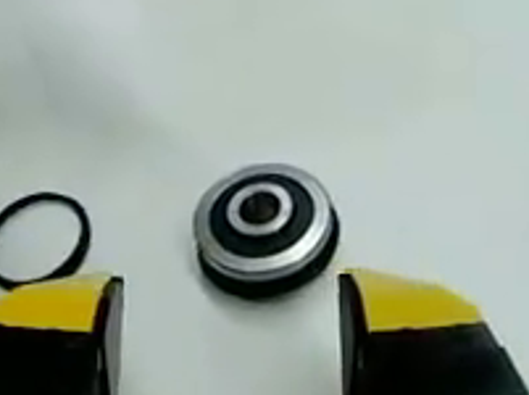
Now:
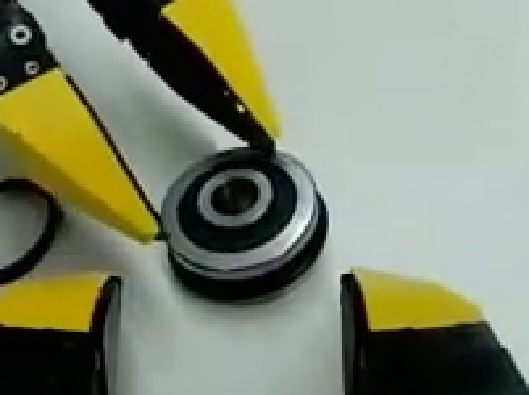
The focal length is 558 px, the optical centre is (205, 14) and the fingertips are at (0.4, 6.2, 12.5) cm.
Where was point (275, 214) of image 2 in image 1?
[295, 224]
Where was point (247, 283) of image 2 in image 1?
[267, 284]
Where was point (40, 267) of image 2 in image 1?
[72, 274]
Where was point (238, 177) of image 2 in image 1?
[262, 190]
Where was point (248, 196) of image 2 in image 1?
[271, 207]
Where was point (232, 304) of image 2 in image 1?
[250, 303]
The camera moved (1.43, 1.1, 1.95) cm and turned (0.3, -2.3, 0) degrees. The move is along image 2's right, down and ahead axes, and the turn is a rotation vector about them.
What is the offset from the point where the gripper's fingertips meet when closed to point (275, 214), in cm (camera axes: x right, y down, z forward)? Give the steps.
Same point in image 1: (295, 224)
Lens distortion: significant, but it mostly cancels in the depth
With the camera's turn undone = (295, 224) rotated by (-0.3, 2.3, 0) degrees = (318, 229)
Disparity in x = 318 - 275 = 43 px
Pixels from centre = 318 - 205 = 113 px
Depth = (focal length · move right - pixels from centre · move ahead) / disparity = (558 · 1.43 - 113 · 1.95) / 43 = (797.94 - 220.35) / 43 = 577.59 / 43 = 13.4 cm
Right of the camera ≈ 1.8 cm
Down from the camera ≈ 5.1 cm
From the fingertips = (right, down, depth) - fingertips = (1.8, 5.1, 13.4) - (0.4, 6.2, 12.5) = (1.4, -1.1, 0.9) cm
Would the fingertips close on that exact spot? maybe
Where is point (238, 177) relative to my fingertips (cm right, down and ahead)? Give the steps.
Same point in image 1: (262, 190)
Lens distortion: small
With the camera's turn undone = (262, 190) rotated by (-0.3, 2.3, 0) degrees = (285, 194)
Disparity in x = 285 - 238 = 47 px
Pixels from centre = 285 - 205 = 80 px
Depth = (focal length · move right - pixels from centre · move ahead) / disparity = (558 · 1.43 - 80 · 1.95) / 47 = (797.94 - 156) / 47 = 641.94 / 47 = 13.7 cm
Right of the camera = (x - centre x) · depth / focal length = (238 - 205) · 13.7 / 558 = 0.8 cm
Down from the camera = (y - centre y) · depth / focal length = (177 - 14) · 13.7 / 558 = 4.0 cm
From the fingertips = (right, down, depth) - fingertips = (0.8, 4.0, 13.7) - (0.4, 6.2, 12.5) = (0.4, -2.2, 1.2) cm
Would the fingertips close on that exact spot? no
